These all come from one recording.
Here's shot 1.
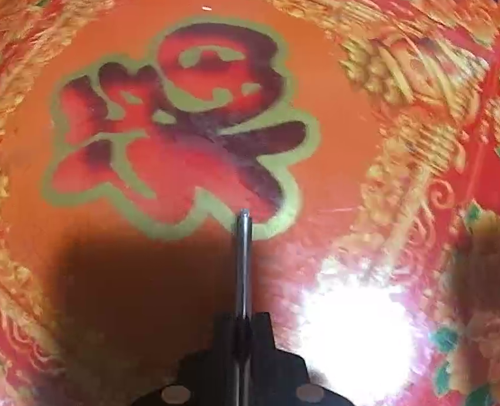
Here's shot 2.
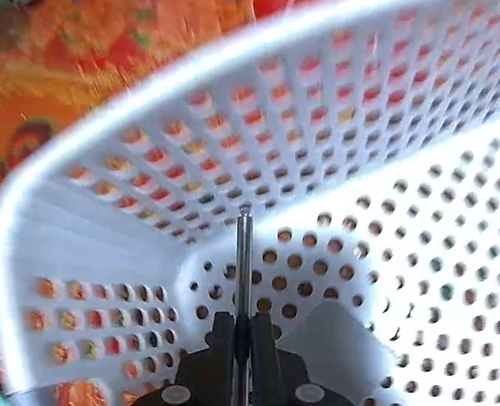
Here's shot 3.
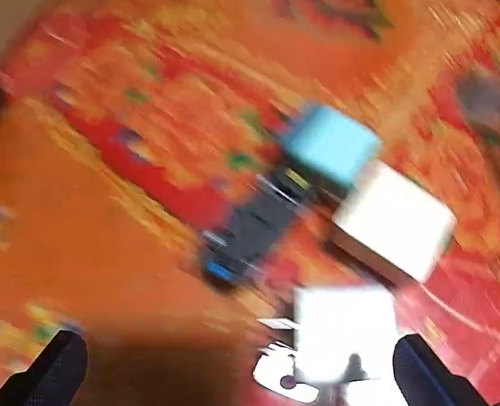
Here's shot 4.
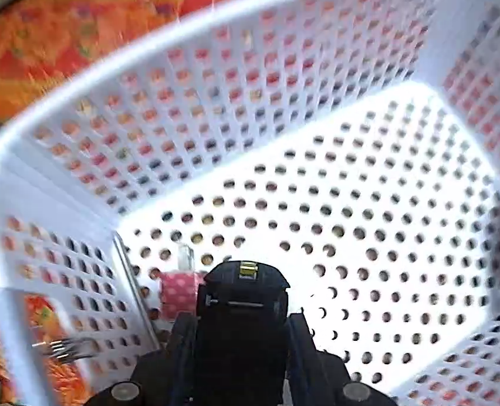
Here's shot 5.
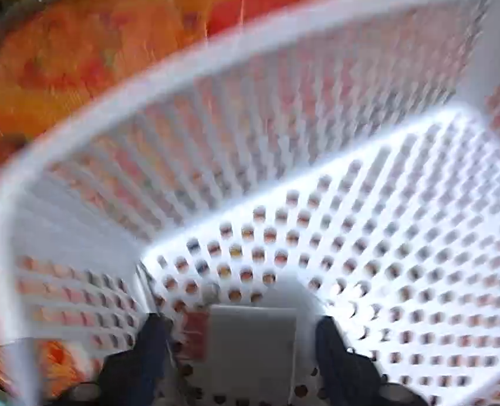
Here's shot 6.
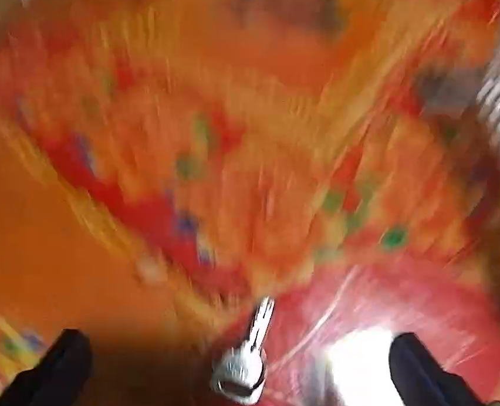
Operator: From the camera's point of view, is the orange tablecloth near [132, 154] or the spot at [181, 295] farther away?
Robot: The orange tablecloth near [132, 154].
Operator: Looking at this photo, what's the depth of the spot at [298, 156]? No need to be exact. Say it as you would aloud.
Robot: Twenty-two centimetres.
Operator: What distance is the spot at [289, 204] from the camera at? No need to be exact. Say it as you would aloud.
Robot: Twenty-one centimetres.
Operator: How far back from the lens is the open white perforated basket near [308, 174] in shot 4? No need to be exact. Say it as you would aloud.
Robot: Twenty-five centimetres.
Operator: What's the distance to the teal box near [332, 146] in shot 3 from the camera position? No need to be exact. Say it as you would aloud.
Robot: Nineteen centimetres.
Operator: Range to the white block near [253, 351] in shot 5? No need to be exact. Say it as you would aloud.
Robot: Eighteen centimetres.
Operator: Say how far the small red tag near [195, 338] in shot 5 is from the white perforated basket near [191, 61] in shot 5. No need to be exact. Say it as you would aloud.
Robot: Sixteen centimetres.
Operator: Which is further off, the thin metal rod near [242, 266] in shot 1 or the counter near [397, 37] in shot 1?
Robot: The counter.
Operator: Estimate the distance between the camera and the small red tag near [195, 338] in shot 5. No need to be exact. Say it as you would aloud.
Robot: Twenty-one centimetres.
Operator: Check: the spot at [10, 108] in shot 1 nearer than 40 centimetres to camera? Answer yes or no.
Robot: Yes.
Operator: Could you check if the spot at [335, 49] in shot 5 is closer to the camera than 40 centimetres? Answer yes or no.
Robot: Yes.
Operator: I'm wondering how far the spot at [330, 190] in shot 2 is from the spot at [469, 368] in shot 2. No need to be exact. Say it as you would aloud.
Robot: Fourteen centimetres.
